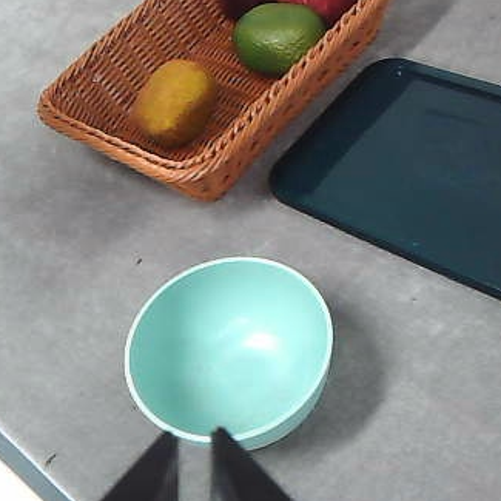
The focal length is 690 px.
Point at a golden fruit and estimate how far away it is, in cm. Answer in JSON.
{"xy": [176, 102], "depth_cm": 52.2}
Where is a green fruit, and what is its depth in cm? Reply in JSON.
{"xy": [278, 37], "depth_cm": 53.6}
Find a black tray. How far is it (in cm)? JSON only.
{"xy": [487, 188], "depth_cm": 46.4}
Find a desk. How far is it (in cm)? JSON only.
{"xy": [455, 427], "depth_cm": 38.2}
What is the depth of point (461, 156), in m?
0.486
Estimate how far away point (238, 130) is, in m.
0.480
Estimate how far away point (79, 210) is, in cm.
56.6
